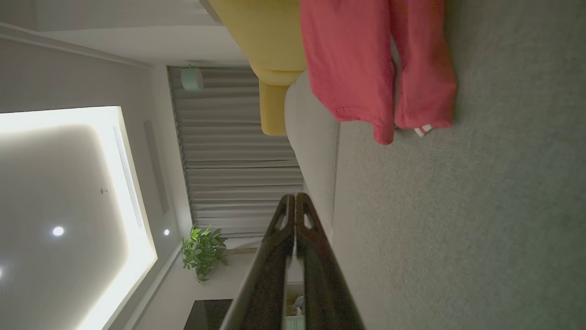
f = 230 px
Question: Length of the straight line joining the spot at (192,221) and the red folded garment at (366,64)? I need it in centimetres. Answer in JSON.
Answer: {"answer_cm": 446}

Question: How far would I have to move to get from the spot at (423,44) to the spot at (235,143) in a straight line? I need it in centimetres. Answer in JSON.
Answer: {"answer_cm": 384}

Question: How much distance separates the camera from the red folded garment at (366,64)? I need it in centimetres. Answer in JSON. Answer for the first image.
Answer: {"answer_cm": 17}

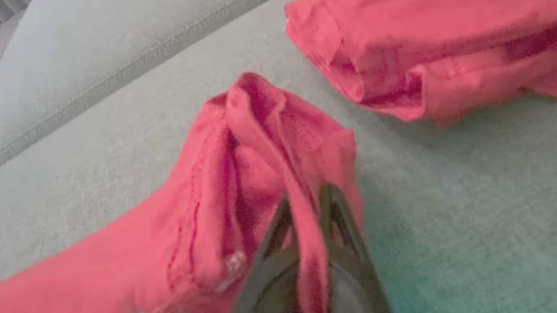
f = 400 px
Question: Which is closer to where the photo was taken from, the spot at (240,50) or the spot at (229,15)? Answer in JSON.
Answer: {"answer": "spot at (240,50)"}

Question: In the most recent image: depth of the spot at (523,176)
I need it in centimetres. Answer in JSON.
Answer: {"answer_cm": 15}

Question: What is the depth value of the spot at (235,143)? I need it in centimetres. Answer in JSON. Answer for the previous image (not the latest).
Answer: {"answer_cm": 378}

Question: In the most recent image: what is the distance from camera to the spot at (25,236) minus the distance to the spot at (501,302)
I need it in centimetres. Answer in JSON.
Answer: {"answer_cm": 13}

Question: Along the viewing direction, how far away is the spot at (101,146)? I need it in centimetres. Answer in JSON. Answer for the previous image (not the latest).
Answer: {"answer_cm": 255}

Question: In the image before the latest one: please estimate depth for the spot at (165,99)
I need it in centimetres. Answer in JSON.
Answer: {"answer_cm": 338}

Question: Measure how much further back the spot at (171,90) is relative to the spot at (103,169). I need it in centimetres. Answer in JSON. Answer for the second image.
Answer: {"answer_cm": 4}

